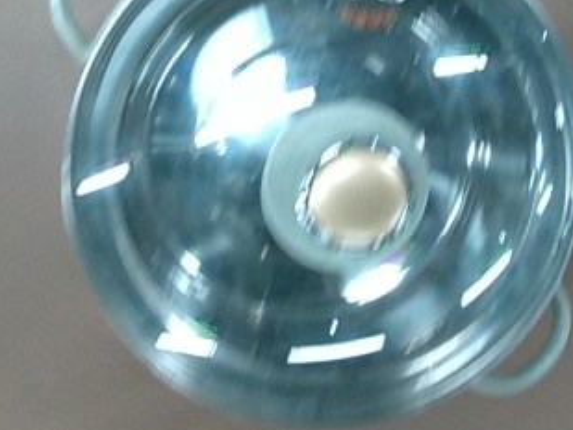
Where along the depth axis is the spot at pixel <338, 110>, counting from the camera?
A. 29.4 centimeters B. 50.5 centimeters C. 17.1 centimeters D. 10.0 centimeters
A.

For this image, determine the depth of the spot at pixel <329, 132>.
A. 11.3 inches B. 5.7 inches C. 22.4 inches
A.

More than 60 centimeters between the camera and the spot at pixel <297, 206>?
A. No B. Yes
A.

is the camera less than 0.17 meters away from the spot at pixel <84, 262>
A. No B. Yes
A.

